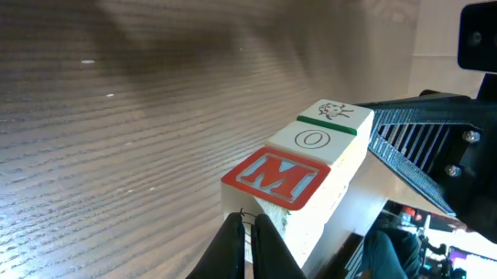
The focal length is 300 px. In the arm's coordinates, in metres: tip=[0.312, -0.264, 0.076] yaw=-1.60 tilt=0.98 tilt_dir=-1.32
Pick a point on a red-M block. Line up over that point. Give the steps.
Red-M block: at (275, 178)
Spot straight below the gripper: (102, 169)
Gap right in the image ≈ 0.014 m
Gap up in the image ≈ 0.012 m (measured parallel to the ground, though from here the point appears below the landing spot)
Image right, in the arm's axes = (cos(yaw), sin(yaw)) = (cos(-1.60), sin(-1.60)) = (-0.029, -1.000)
Image up, in the arm's axes = (-sin(yaw), cos(yaw)) = (1.000, -0.029)
Move = gap right × image right + gap up × image up = 0.014 × (-0.029, -1.000) + 0.012 × (1.000, -0.029) = (0.012, -0.014) m
Target = tip + move = (0.312, -0.264) + (0.012, -0.014) = (0.324, -0.278) m
Distance to move = √(0.012² + (-0.014)²) = 0.018 m
Lined up before the move (within 0.02 m)? 0.018 < 0.02, so yes
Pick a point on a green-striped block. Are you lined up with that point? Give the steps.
Green-striped block: at (334, 113)
Spot straight below the gripper: (102, 169)
Gap right in the image ≈ 0.071 m
Gap up in the image ≈ 0.026 m
Image right, in the arm's axes = (cos(yaw), sin(yaw)) = (cos(-1.60), sin(-1.60)) = (-0.029, -1.000)
Image up, in the arm's axes = (-sin(yaw), cos(yaw)) = (1.000, -0.029)
Move = gap right × image right + gap up × image up = 0.071 × (-0.029, -1.000) + 0.026 × (1.000, -0.029) = (0.024, -0.072) m
Target = tip + move = (0.312, -0.264) + (0.024, -0.072) = (0.336, -0.336) m
Distance to move = √(0.024² + (-0.072)²) = 0.076 m
Lined up (within 0.02 m)? 0.076 ≥ 0.02, so no
